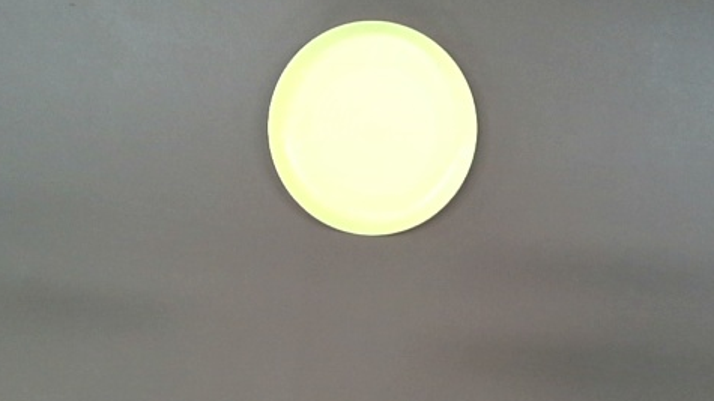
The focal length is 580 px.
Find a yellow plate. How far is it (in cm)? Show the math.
Pixel: (372, 122)
Endpoints: (372, 21), (372, 235)
Apparent span = 235 - 21 = 214 px
Physical span ≈ 18.5 cm
Distance = focal length × physical span / apparent span = 580 × 18.5 / 214 = 50.1 cm
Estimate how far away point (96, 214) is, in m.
0.552
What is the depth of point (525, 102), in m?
0.519
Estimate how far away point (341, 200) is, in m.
0.542
